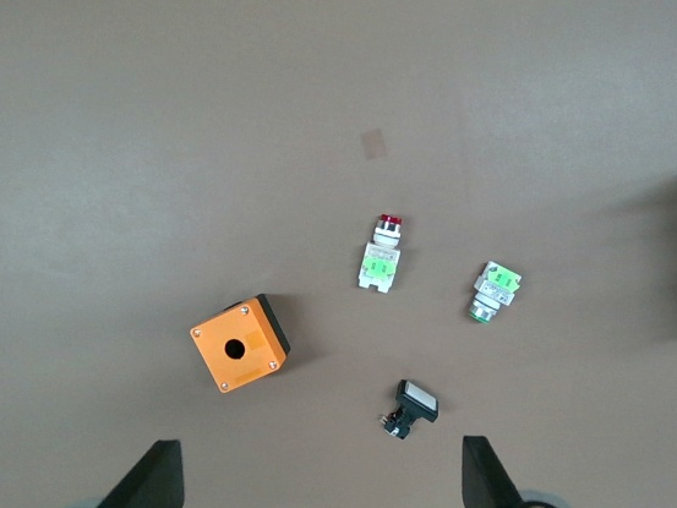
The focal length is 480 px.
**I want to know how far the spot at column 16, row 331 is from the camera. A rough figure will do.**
58 centimetres

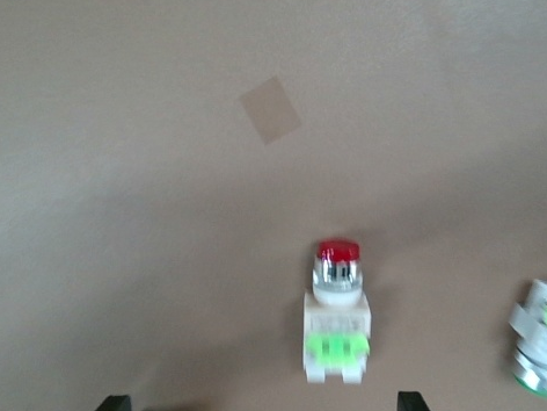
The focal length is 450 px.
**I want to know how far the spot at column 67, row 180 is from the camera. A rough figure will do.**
27 centimetres

